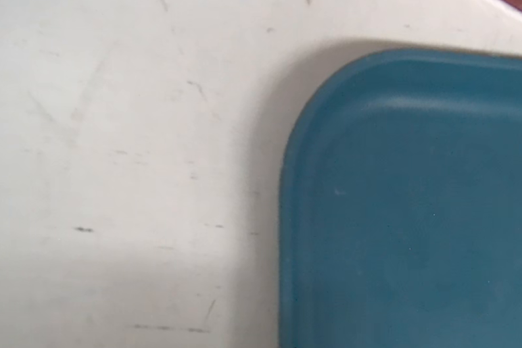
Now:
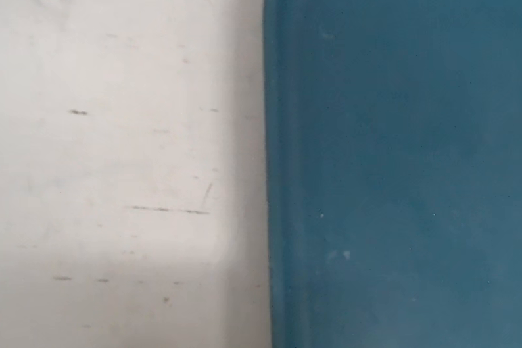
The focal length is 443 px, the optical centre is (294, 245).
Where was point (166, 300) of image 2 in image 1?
out of view
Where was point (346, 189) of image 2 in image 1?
[348, 309]
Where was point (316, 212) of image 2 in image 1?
[318, 332]
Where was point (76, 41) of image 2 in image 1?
[85, 157]
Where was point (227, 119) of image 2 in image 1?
[232, 236]
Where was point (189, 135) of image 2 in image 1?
[193, 252]
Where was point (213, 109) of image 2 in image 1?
[218, 226]
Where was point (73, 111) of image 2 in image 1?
[78, 228]
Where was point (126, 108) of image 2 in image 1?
[132, 225]
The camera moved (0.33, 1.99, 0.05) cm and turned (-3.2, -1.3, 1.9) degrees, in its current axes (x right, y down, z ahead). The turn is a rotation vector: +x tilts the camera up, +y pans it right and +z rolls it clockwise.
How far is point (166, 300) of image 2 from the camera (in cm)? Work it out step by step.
Same point in image 1: out of view, so can't triangulate
Depth by eye ≈ 9.7 cm
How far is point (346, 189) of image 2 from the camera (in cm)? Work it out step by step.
Same point in image 1: (348, 309)
Lens distortion: small
With the camera's turn undone = (348, 309) rotated by (3.2, 1.3, -1.9) degrees = (360, 282)
Parallax in y = 282 − 189 = 93 px
Pixels from centre = 282 − 245 = 37 px
Depth = (focal length × move down − pixels from centre × move ahead) ÷ parallax = (443 × 1.99 − 37 × 0.05) ÷ 93 = (881.57 − 1.85) ÷ 93 = 879.72 ÷ 93 = 9.5 cm
